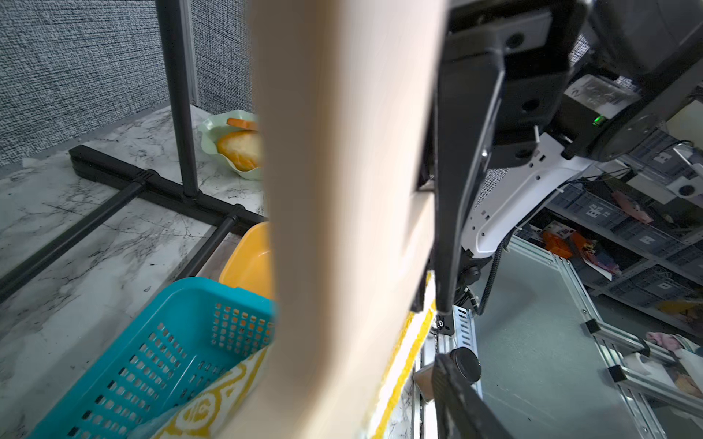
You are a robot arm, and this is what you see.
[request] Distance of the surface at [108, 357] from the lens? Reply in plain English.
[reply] Along the camera's viewing axis, the surface at [108, 357] is 20.5 centimetres out.
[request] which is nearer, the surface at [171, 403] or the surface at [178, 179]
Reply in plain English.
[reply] The nearer to the camera, of the surface at [171, 403] and the surface at [178, 179], is the surface at [171, 403].
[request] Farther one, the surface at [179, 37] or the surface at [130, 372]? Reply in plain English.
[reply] In this photo, of the surface at [179, 37] and the surface at [130, 372], the more distant one is the surface at [179, 37].
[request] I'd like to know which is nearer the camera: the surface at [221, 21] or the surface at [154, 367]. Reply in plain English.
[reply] Between the surface at [221, 21] and the surface at [154, 367], the one more in the foreground is the surface at [154, 367].
